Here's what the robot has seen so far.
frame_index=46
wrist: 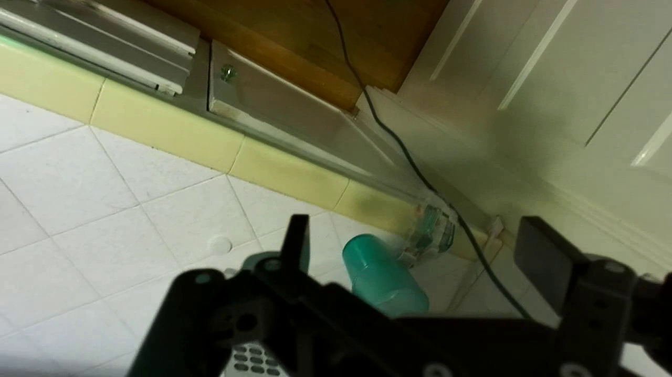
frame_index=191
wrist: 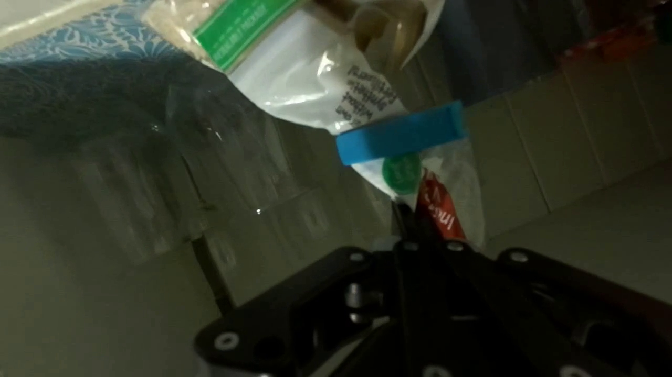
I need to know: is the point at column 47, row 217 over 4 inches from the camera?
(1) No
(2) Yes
2
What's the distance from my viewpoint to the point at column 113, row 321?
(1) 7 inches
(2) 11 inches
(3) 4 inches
2
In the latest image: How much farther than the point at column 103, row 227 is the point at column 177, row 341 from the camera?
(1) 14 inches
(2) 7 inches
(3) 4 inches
3
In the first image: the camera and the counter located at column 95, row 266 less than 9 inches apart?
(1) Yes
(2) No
2
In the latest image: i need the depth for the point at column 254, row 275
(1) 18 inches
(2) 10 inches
1
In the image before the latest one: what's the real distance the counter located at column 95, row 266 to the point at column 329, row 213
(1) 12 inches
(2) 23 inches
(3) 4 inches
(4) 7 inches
1
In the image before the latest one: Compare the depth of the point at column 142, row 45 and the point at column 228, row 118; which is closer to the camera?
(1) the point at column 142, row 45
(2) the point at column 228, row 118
2
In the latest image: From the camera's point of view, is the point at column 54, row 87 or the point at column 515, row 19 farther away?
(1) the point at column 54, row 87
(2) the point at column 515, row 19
2
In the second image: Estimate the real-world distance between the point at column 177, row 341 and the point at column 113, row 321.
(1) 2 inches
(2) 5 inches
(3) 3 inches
3
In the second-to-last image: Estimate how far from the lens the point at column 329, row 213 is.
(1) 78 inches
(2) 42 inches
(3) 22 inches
3
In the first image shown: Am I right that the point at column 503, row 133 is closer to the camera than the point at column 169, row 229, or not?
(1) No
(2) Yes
1
